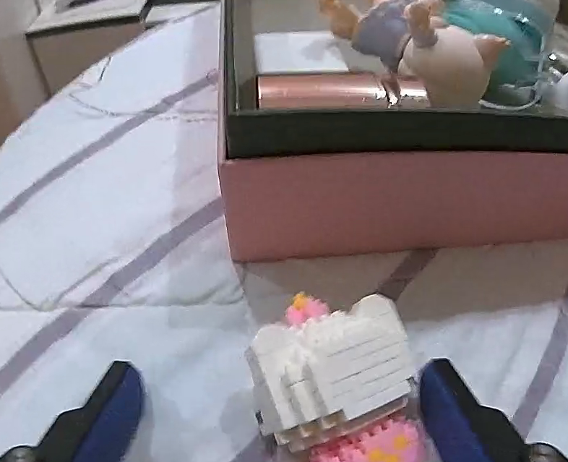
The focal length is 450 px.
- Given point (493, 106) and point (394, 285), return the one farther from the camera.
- When point (493, 106) and point (394, 285) are compared by camera distance, the farther is point (493, 106).
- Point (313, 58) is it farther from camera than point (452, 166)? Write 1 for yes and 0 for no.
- 1
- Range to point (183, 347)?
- The distance between the camera and point (183, 347) comes out to 0.124 m.
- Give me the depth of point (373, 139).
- From the viewpoint of this photo, point (373, 139) is 0.111 m away.
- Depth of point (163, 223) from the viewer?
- Point (163, 223) has a depth from the camera of 0.152 m.
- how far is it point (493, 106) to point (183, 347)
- From point (493, 106) to point (183, 347) it is 0.169 m.
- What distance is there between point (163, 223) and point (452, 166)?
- From point (163, 223) to point (452, 166) it is 0.096 m.
